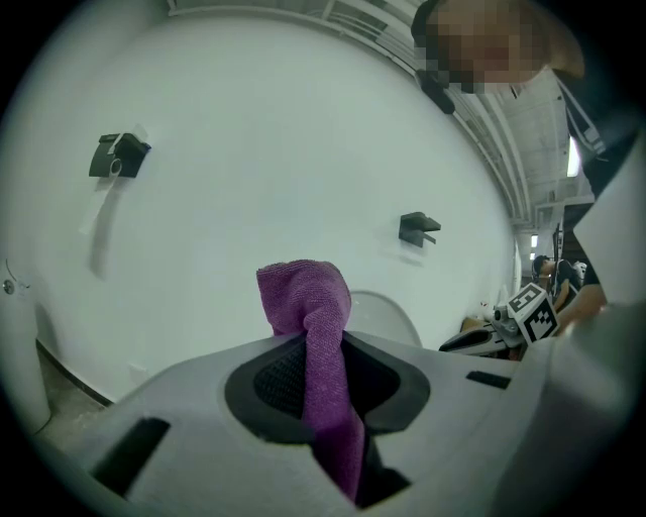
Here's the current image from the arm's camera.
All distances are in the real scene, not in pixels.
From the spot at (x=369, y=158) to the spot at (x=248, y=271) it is 60.5 cm.
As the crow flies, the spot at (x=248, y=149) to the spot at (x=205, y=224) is 25.8 cm.
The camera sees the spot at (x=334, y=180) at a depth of 48.0 cm.
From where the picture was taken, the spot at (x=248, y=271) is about 39.3 cm away.
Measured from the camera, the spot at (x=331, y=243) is 47.7 cm away.
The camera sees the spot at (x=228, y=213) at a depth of 37.1 cm.
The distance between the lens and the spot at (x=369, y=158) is 53.5 cm.
